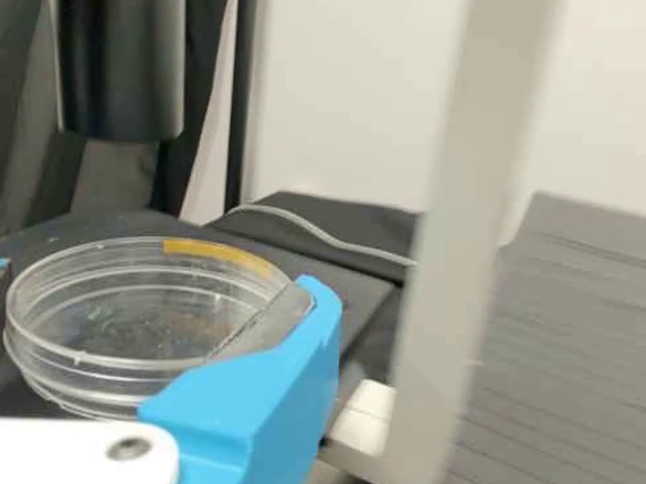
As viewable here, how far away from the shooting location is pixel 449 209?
6.59 inches

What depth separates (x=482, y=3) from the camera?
14.9cm

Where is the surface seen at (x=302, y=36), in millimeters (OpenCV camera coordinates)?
(-30, -301, 873)

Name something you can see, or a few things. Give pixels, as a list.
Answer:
- petri dish (134,343)

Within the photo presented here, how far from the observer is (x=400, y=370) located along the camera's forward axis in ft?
0.620

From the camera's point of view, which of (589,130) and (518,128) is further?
(589,130)

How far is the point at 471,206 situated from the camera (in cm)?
16.5

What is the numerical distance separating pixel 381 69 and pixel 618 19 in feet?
0.976

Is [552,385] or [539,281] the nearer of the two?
[552,385]

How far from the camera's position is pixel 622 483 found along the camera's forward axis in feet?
0.767

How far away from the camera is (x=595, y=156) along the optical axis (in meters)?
0.753

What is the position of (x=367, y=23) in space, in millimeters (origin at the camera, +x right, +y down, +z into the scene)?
(62, -305, 831)

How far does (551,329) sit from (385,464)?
0.183 meters

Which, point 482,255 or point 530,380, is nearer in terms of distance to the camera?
point 482,255

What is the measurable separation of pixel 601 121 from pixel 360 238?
33.8 cm

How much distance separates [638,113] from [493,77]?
669mm

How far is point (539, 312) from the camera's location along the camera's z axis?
36.4cm

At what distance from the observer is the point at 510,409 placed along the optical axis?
268 mm
